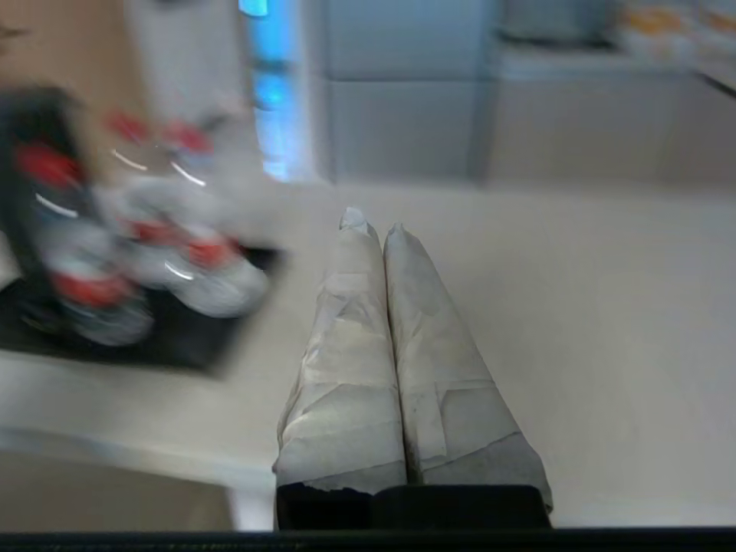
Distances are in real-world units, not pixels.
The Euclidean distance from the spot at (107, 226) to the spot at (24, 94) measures 6.1 inches.
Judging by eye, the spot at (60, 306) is 21.1 inches from the camera.
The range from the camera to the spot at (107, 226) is 21.4 inches.
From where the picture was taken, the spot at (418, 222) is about 29.2 inches away.
